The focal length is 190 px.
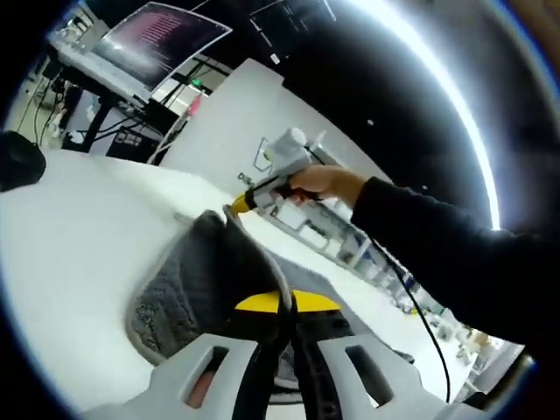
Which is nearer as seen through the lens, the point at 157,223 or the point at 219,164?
the point at 157,223

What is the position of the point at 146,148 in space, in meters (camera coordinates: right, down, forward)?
(-1.740, -0.776, 1.805)

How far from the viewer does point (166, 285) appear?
0.103 metres

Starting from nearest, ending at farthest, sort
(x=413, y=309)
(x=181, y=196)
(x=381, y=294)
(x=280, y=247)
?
1. (x=181, y=196)
2. (x=280, y=247)
3. (x=413, y=309)
4. (x=381, y=294)

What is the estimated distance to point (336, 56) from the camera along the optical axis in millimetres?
1667

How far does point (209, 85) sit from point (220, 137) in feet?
4.698

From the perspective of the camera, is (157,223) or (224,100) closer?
(157,223)

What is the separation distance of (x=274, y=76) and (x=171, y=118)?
6.284 feet

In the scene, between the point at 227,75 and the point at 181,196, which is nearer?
the point at 181,196

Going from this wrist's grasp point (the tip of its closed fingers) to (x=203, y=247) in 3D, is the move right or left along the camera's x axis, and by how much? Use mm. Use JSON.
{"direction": "left", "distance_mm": 102}

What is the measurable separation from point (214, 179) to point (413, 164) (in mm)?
3215

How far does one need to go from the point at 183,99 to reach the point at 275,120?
189.5 cm

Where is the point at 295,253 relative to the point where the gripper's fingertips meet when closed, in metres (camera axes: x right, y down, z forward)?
(0.051, 0.123, 0.592)

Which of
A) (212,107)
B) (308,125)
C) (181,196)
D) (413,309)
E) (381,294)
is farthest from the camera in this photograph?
(308,125)

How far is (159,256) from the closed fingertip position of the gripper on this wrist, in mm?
132

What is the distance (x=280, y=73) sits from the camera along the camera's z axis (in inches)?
94.83

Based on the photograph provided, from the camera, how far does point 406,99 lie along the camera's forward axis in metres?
1.619

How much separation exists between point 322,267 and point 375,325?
0.423 metres

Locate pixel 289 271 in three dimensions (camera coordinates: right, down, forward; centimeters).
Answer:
(1.3, 13.1, 37.5)

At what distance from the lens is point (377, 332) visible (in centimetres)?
32.1

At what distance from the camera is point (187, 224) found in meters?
0.288

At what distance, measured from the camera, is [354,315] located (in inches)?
12.65

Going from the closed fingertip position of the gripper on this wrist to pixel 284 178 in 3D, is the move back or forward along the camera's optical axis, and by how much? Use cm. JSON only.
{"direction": "forward", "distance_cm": 18.8}

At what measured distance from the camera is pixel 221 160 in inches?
101.08

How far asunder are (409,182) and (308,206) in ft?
6.827

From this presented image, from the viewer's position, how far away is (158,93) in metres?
2.507

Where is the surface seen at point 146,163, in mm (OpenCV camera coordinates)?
(-1873, -630, 1989)
